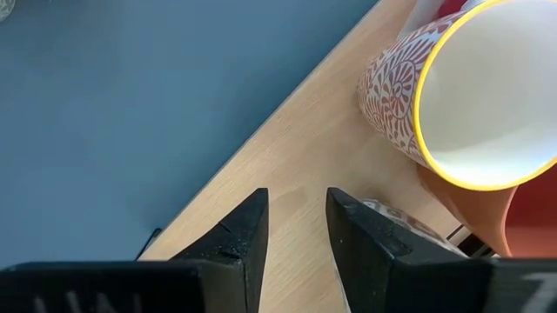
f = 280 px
TCP advance needed to reach the wooden board located at <304, 165> (centimetres):
12.7
